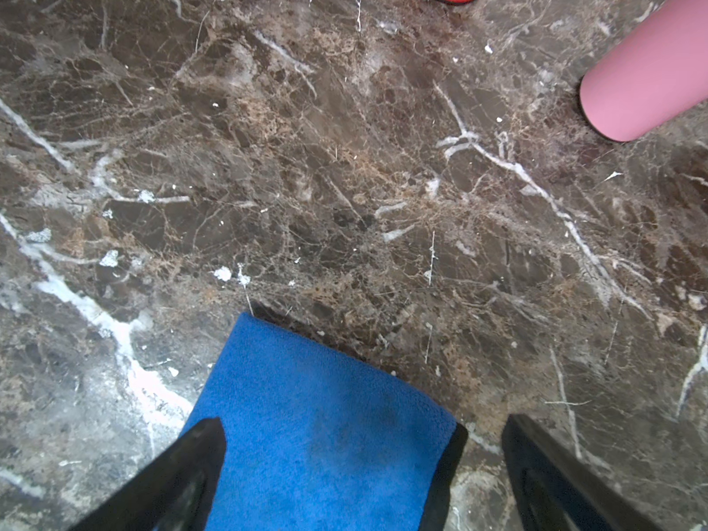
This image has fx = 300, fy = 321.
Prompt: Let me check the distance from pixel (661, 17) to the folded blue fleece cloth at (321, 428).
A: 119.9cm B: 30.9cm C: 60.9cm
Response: B

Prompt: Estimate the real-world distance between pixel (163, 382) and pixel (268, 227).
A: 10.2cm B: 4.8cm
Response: A

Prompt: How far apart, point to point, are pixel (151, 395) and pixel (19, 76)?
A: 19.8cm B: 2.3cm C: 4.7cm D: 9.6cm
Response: A

